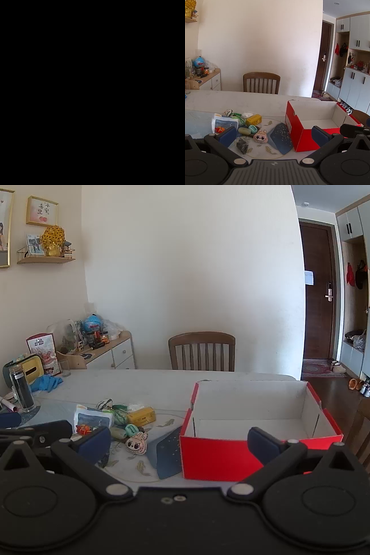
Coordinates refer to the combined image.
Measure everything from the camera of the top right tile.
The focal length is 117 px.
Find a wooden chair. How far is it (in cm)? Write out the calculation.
Location: (261, 82)
Edge pixels: (243, 81), (279, 84)
Size in the image = sqrt((279 - 243)**2 + (84 - 81)**2) = 36 px
Real size ~ 44.5 cm
Distance from the camera = focal length * real size / size in the image = 117 * 44.5 / 36 = 144.6 cm
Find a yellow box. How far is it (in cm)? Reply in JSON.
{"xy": [254, 119], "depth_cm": 49.7}
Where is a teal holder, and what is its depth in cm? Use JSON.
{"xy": [252, 128], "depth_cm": 45.5}
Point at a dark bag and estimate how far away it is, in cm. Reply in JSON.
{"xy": [243, 145], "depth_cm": 34.5}
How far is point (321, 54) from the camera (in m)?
2.952
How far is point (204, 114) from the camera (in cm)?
53.1
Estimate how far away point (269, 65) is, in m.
1.430
